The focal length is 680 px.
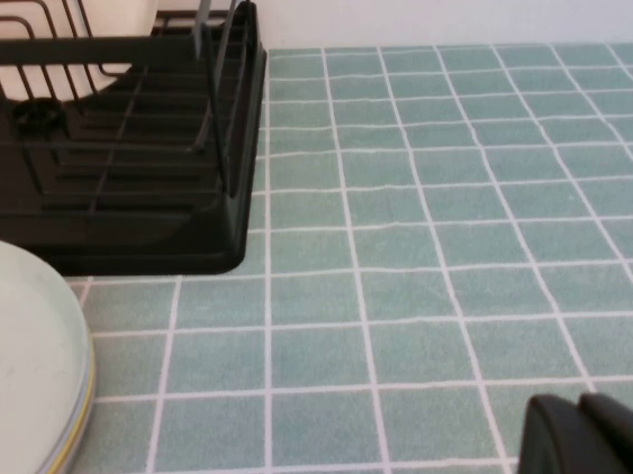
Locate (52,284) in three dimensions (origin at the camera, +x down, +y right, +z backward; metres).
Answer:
(0.023, -0.127, -0.325)

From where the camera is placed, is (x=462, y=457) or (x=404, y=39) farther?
(x=404, y=39)

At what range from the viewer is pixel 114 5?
46.7 centimetres

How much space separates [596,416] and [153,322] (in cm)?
27.5

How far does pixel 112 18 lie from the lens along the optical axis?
0.471 m

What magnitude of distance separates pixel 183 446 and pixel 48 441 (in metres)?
0.056

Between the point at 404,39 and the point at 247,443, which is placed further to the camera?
the point at 404,39

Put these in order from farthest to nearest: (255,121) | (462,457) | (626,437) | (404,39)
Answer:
(404,39), (255,121), (462,457), (626,437)

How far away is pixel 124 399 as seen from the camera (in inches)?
12.32

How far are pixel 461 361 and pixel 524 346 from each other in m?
0.034

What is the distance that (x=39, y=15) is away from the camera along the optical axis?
0.457m

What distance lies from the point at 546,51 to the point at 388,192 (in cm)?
24.6

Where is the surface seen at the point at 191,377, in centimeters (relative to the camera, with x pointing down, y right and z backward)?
(6.8, -6.0, -32.3)

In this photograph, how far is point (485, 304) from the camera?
14.30 inches

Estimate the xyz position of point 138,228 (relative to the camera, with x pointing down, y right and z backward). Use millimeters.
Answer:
(-5, -96, -363)

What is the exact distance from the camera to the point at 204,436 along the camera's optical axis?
30.0cm

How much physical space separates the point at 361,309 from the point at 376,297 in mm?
12

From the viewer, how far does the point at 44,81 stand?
46.2cm

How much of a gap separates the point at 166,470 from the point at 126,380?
5.3 cm

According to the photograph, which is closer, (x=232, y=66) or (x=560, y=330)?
(x=560, y=330)

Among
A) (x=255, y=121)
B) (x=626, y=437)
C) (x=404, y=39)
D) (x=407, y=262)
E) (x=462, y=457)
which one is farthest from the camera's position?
(x=404, y=39)

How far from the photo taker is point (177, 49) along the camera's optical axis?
0.296 m

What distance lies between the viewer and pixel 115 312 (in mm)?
352
